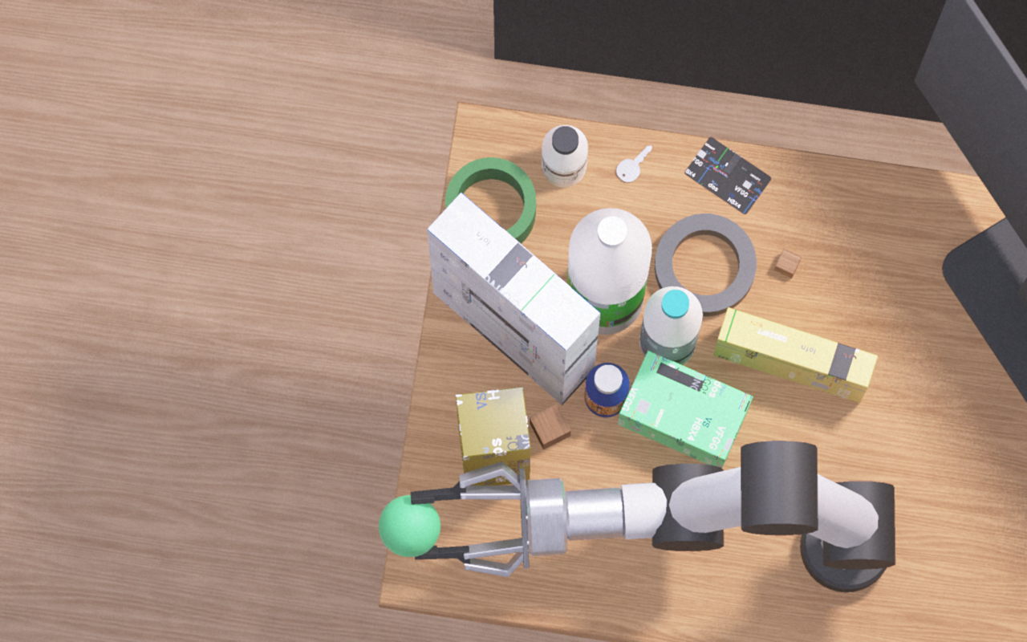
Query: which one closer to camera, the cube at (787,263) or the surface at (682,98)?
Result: cube at (787,263)
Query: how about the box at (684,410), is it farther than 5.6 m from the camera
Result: No
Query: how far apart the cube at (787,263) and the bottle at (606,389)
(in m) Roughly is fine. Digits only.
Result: 0.3
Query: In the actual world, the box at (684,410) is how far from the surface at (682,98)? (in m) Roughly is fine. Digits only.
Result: 1.2
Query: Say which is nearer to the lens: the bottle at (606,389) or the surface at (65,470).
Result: bottle at (606,389)
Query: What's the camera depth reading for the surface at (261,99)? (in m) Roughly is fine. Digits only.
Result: 4.9
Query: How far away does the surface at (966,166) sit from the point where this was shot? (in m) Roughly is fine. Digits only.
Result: 4.9
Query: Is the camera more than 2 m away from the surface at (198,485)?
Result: Yes
